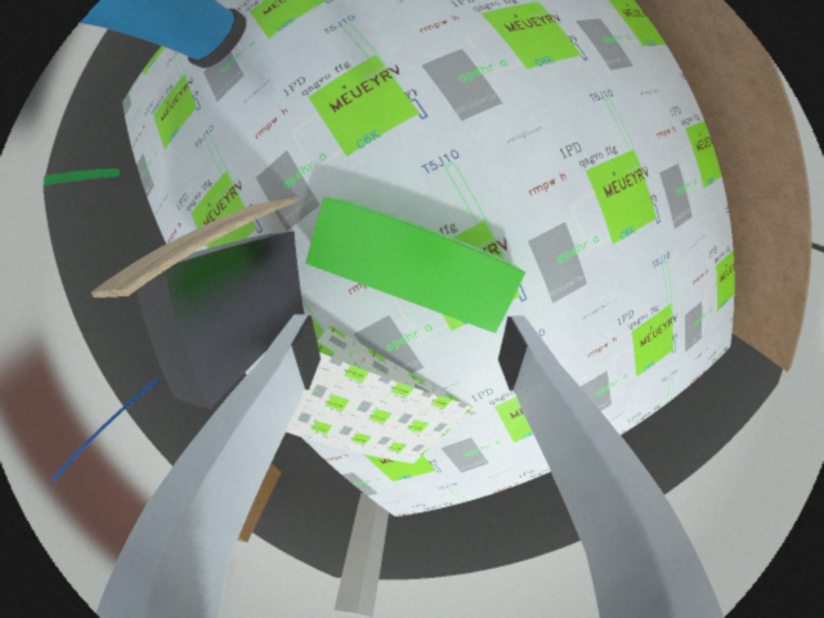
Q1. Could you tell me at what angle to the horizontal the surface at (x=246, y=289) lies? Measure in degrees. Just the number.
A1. 90

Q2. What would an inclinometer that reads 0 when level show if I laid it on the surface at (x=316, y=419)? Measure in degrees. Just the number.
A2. 15

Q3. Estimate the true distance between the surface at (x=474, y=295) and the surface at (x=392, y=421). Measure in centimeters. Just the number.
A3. 17.9

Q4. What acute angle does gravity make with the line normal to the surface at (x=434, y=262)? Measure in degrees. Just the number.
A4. 0

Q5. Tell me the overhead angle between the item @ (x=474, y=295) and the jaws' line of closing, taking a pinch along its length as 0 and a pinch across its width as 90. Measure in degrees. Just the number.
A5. 20

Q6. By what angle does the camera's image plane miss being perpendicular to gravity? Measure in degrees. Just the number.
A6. 21

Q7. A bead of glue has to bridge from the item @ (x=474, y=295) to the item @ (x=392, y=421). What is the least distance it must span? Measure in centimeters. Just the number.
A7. 6.9

